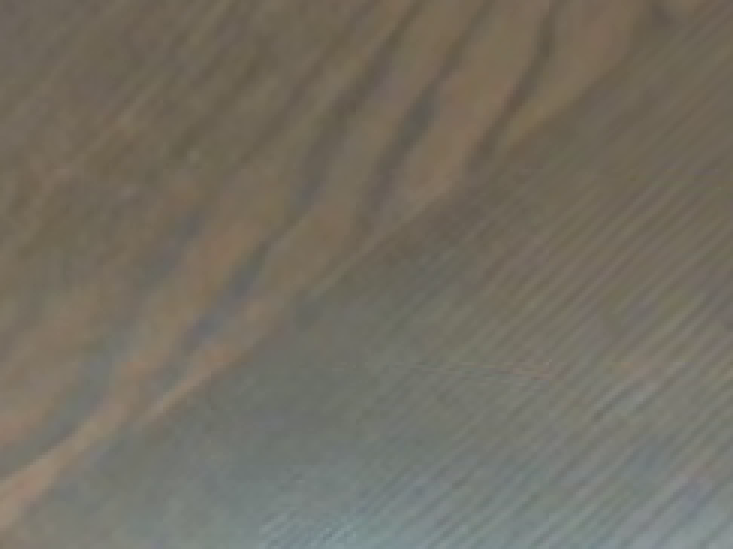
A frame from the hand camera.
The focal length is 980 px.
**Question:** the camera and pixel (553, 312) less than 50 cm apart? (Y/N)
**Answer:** Y

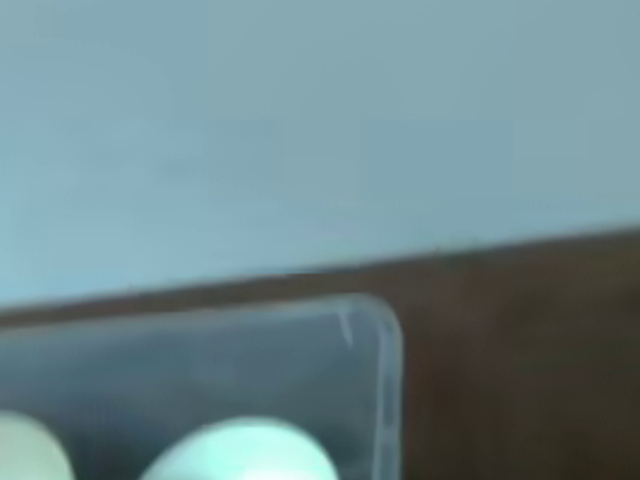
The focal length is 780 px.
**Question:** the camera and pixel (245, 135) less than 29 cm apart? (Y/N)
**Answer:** N

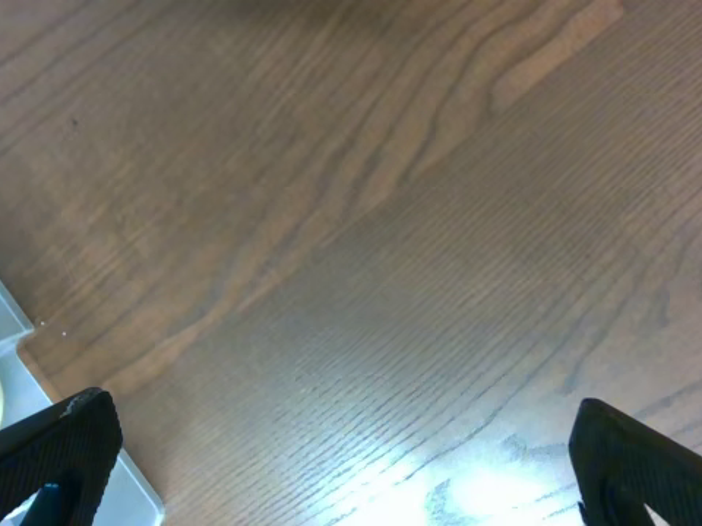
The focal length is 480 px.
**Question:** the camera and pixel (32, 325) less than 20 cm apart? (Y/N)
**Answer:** N

